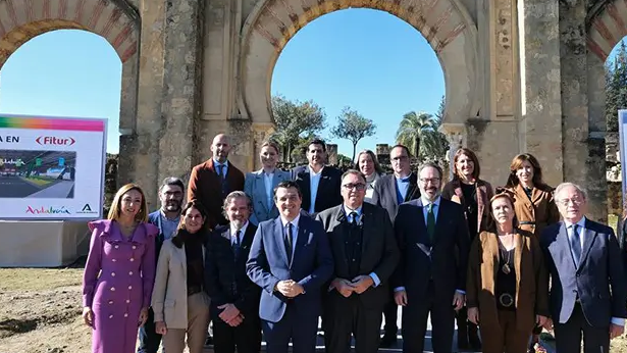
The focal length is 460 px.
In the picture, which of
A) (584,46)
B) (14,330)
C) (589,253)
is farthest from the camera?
(584,46)

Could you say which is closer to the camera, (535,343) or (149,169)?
(535,343)

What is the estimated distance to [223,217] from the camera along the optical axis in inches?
160

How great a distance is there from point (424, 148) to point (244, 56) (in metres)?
31.9

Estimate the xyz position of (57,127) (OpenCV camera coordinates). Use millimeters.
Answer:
(-5003, -967, 9759)

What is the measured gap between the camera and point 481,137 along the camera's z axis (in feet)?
27.7

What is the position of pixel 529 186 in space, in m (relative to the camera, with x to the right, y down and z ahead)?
(1.77, 0.08, 3.60)

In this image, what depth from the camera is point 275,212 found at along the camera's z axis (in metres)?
4.11

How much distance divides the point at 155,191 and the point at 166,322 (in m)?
6.69

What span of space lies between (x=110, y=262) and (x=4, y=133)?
837 centimetres

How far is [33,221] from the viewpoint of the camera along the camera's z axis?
9453 millimetres

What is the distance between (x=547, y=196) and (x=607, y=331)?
1201 mm

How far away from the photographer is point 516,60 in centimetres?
855

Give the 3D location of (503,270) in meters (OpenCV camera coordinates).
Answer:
(1.24, 0.61, 2.87)

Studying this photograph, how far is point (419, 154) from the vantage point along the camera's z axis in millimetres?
39008

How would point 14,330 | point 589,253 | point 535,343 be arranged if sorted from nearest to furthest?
1. point 589,253
2. point 535,343
3. point 14,330

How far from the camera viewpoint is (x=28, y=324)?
5.69 metres

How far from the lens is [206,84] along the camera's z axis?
9313 mm

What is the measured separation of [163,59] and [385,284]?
787cm

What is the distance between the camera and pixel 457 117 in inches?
336

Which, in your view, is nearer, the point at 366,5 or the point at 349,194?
the point at 349,194

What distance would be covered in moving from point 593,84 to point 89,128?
10128mm

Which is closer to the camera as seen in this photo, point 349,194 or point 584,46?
point 349,194
